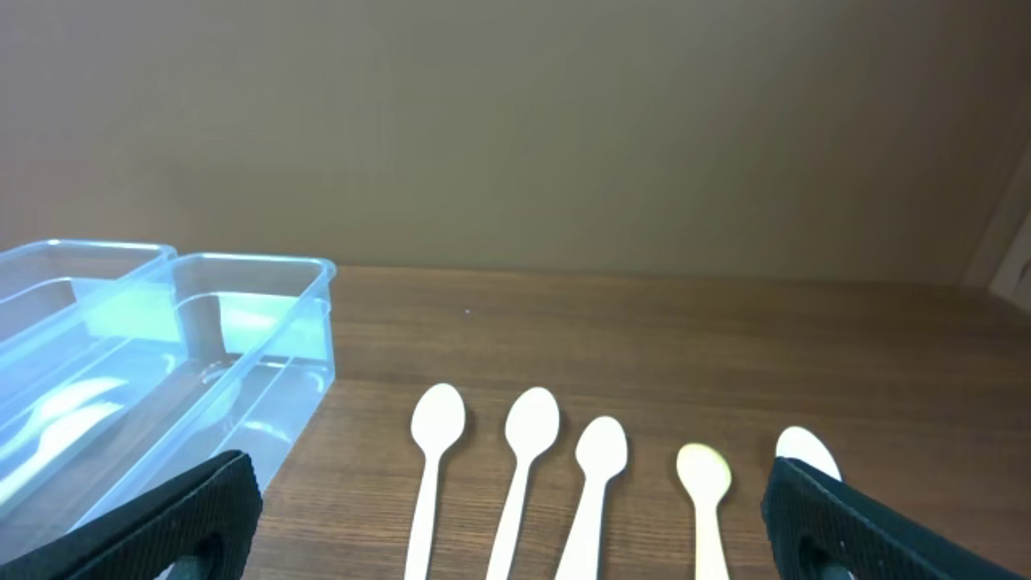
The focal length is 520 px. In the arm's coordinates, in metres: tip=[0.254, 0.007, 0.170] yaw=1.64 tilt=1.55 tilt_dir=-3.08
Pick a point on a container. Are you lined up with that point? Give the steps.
Container: at (113, 445)
Going straight down, the gripper lands: below the picture
Error right in the picture ≈ -0.268 m
Error up in the picture ≈ 0.200 m
Picture right, in the arm's axes = (cos(yaw), sin(yaw)) = (cos(1.64), sin(1.64)) = (-0.069, 0.998)
Picture up, in the arm's axes = (-sin(yaw), cos(yaw)) = (-0.998, -0.069)
Move = error right * picture right + error up * picture up = -0.268 * (-0.069, 0.998) + 0.200 * (-0.998, -0.069) = (-0.181, -0.281) m
New position = tip + move = (0.254, 0.007) + (-0.181, -0.281) = (0.073, -0.274) m
Distance to move = sqrt((-0.181)^2 + (-0.281)^2) = 0.334 m
Lined up (within 0.02 m)? 0.334 >= 0.02, so no
